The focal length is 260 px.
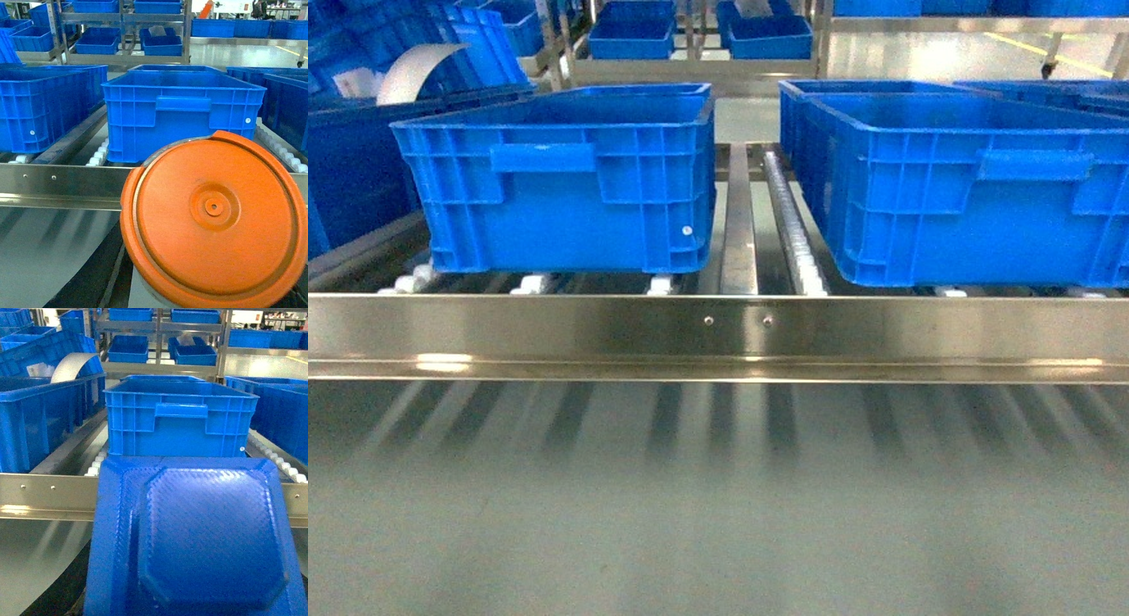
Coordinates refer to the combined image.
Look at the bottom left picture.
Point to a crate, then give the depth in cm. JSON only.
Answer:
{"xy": [178, 417], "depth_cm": 52.8}

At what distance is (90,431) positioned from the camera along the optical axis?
0.81 meters

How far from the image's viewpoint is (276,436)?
0.77 meters

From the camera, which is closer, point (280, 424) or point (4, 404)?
point (4, 404)

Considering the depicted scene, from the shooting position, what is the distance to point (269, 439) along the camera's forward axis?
2.653 ft

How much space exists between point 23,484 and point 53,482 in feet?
0.19

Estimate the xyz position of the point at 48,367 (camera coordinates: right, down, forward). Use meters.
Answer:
(-0.365, -0.328, 0.904)

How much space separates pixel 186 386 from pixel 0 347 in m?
0.79

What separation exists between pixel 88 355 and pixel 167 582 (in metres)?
0.91

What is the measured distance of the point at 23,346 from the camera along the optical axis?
87.9 cm

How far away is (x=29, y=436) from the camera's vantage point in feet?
1.73

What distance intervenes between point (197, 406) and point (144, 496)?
18.24 inches

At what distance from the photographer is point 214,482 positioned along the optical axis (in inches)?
2.69

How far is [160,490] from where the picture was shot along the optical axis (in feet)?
0.22

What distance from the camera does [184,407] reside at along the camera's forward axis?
507 millimetres

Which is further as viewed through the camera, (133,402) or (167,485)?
(133,402)

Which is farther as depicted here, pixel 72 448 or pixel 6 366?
pixel 6 366

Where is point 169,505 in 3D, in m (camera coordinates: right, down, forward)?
(0.004, 0.011, 0.067)
